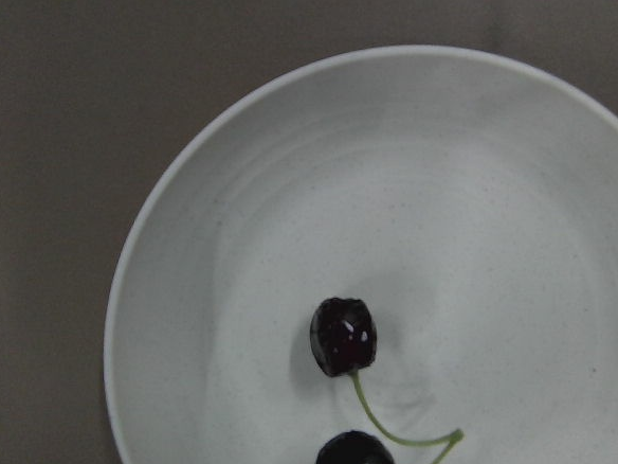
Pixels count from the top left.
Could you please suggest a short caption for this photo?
Dark cherries with a green stem rest in a round white dish.
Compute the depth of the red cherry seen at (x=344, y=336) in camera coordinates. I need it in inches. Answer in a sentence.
The camera's distance to the red cherry seen at (x=344, y=336) comes out to 6.2 in.
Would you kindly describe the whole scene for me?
A round, pale dish sits on a plain brownish-grey surface, seen from above. Inside it is a glossy dark red cherry with a curved green stem, and another dark fruit is partly cut off at the bottom edge of the photo. The rest of the dish looks empty.
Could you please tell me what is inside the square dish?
The dish is actually round; it holds dark cherries.
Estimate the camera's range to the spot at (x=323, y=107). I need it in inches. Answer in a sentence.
The spot at (x=323, y=107) appears at a camera distance of 6.4 in.
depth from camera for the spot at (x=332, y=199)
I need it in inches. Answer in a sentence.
The spot at (x=332, y=199) is at a depth of 7.0 in.
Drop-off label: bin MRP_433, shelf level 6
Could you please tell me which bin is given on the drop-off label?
The drop-off label gives the bin as MRP_433.
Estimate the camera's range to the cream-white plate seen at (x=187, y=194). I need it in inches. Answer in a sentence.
Relative to the camera, the cream-white plate seen at (x=187, y=194) sits at a depth of 6.3 in.
